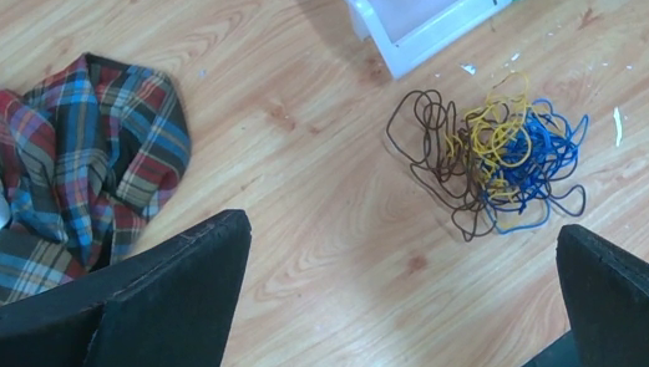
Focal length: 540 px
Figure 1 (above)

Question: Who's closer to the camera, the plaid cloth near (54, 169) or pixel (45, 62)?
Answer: Looks like the plaid cloth near (54, 169).

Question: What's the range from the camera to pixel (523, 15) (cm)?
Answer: About 45.1 cm from the camera.

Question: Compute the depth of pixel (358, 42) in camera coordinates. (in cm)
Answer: The camera is 46.9 cm from pixel (358, 42).

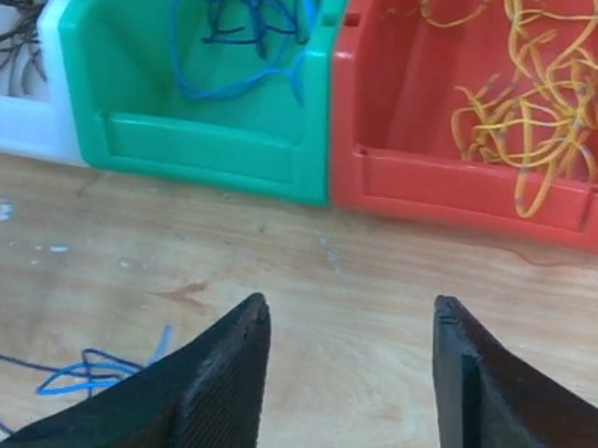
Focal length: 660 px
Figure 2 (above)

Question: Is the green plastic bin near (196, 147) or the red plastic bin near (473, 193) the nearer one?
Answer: It's the red plastic bin.

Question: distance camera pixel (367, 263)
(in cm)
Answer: I'd estimate 30.0 cm.

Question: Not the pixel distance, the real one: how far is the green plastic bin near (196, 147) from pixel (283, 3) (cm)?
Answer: Just about 11.8 cm.

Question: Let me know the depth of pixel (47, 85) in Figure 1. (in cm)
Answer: It's about 47.1 cm away.

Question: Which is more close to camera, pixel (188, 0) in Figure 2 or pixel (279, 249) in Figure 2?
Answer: I'd say pixel (279, 249) in Figure 2.

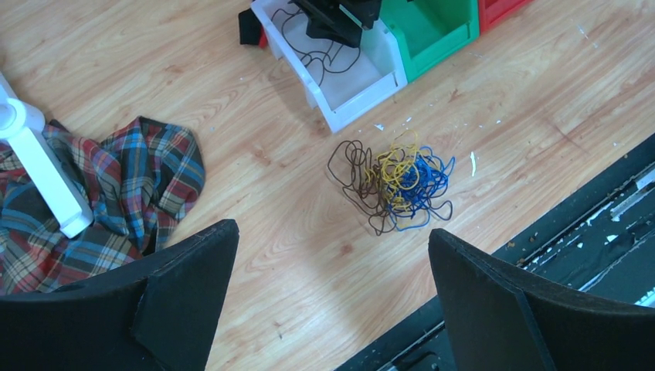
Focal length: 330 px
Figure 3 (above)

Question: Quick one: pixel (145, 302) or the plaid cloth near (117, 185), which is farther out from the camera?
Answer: The plaid cloth near (117, 185) is farther.

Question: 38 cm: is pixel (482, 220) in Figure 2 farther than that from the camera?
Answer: no

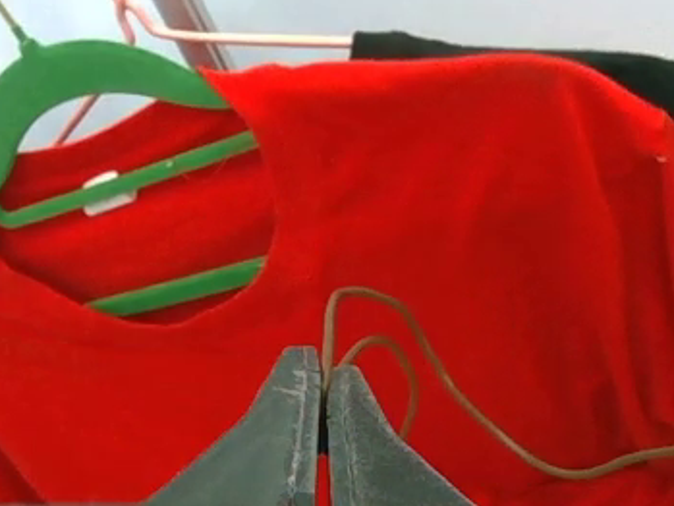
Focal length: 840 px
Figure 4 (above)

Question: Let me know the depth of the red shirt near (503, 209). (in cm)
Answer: 34.2 cm, roughly.

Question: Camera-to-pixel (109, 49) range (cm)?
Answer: Its depth is about 32.3 cm.

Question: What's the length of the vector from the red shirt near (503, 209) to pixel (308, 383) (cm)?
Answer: That's roughly 22.8 cm.

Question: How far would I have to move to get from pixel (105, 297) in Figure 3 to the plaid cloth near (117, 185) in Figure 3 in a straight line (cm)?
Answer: Around 38.5 cm, point to point.

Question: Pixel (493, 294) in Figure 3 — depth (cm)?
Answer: 8.7 cm from the camera.

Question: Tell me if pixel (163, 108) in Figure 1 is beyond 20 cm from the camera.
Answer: yes

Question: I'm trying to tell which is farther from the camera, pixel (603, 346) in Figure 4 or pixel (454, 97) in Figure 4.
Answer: It would be pixel (603, 346) in Figure 4.

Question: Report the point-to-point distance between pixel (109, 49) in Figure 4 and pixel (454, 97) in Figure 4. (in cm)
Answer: Straight line: 13.4 cm.

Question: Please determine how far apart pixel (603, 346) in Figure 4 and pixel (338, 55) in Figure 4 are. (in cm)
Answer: Best guess: 28.1 cm.

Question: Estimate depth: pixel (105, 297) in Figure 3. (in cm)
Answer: Around 6.5 cm.

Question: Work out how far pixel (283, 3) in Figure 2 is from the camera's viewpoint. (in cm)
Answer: The depth is 36.7 cm.

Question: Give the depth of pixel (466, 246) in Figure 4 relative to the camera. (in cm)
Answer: Close to 35.8 cm.

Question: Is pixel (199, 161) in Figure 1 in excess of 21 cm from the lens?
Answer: yes

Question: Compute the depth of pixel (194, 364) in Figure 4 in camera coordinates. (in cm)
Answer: Somewhere near 43.7 cm.

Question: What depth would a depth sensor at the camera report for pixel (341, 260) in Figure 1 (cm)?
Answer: Depth: 45.1 cm.

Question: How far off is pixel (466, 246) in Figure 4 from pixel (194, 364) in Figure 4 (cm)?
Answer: approx 16.4 cm

